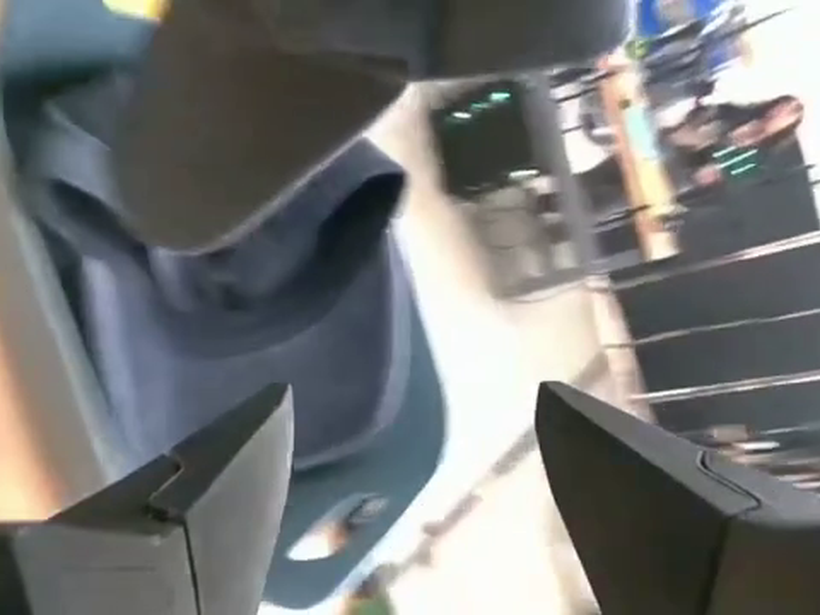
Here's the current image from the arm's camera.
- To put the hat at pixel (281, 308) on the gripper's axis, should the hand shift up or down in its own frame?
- In the gripper's own frame, pointing straight at the hat at pixel (281, 308) requires the gripper to move down.
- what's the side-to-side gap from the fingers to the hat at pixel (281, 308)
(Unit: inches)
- In the left-right direction, the hat at pixel (281, 308) is displaced from the claw by 2.5 inches to the left.
